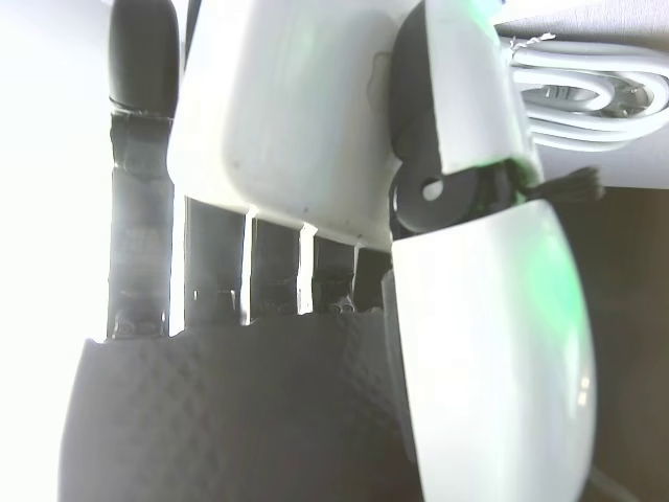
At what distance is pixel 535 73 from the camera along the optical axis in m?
0.176

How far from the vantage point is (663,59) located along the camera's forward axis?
160mm

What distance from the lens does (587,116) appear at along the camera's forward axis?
19.6 cm
